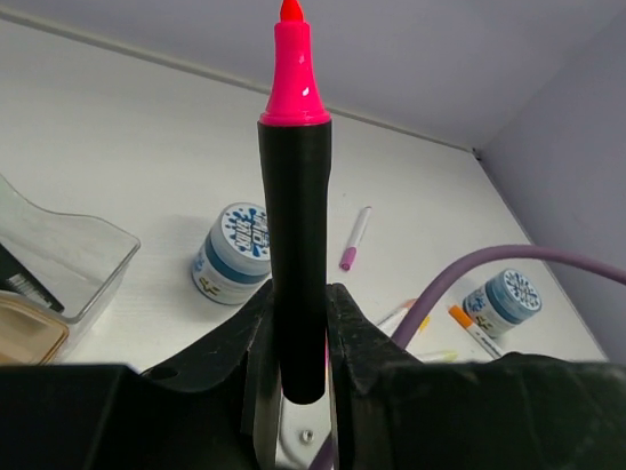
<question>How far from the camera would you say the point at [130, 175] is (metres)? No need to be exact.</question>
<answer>0.44 metres.</answer>
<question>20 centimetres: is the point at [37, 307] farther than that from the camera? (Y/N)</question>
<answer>Y.</answer>
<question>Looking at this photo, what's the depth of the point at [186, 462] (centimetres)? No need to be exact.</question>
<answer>5 centimetres.</answer>
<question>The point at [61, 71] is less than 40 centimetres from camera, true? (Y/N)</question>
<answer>N.</answer>
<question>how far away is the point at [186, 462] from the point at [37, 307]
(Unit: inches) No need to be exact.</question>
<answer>10 inches.</answer>
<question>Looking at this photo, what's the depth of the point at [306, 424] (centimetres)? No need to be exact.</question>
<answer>37 centimetres.</answer>
